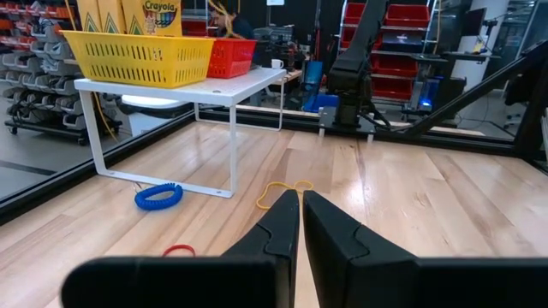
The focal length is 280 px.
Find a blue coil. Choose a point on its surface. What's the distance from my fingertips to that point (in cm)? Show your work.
Where the fingertips would meet: pixel (302, 205), depth ≈ 11.0 cm
Blue coil: pixel (158, 196), depth ≈ 36.2 cm
Forward = object depth - fingertip depth = 36.2 - 11.0 = 25.2 cm
Right of the fingertips ≈ -16.4 cm
Down from the fingertips ≈ 3.3 cm
Distance = √(forward² + right² + down²) = √(25.2² + (-16.4)² + 3.3²) = 30.2 cm
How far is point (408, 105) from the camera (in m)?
3.521
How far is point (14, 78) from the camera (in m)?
2.469
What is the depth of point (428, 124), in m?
0.588
